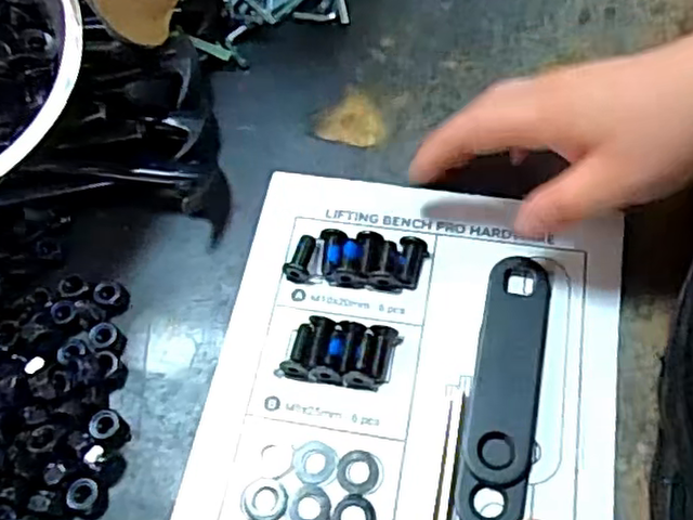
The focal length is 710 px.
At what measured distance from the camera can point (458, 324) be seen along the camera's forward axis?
35.7cm

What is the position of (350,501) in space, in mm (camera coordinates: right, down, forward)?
(2, 108, 319)

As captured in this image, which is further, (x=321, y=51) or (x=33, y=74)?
(x=321, y=51)

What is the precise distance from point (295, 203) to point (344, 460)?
144 millimetres

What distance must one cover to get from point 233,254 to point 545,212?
16.6 cm

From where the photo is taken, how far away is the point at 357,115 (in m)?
0.428

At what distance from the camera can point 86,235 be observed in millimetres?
399

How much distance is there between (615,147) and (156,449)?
24.9 cm

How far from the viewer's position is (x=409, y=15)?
46.8 centimetres

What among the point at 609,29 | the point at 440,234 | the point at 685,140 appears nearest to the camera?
the point at 685,140

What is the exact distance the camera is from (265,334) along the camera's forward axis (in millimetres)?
362

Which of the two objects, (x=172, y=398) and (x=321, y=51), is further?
(x=321, y=51)

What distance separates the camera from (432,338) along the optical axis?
1.164 ft

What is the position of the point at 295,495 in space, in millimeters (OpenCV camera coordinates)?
(-23, 107, 323)

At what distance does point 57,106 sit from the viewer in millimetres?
346

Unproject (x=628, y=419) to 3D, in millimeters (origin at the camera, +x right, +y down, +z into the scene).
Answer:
(132, 75, 333)

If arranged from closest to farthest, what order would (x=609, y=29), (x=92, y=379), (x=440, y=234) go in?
(x=92, y=379)
(x=440, y=234)
(x=609, y=29)

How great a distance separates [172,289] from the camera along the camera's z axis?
0.383 meters

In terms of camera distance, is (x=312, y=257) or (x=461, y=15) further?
(x=461, y=15)

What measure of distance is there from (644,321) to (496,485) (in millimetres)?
113

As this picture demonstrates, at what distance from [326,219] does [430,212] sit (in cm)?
5.7

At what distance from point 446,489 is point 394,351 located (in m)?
0.070

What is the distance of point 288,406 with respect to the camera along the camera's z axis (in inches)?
13.50
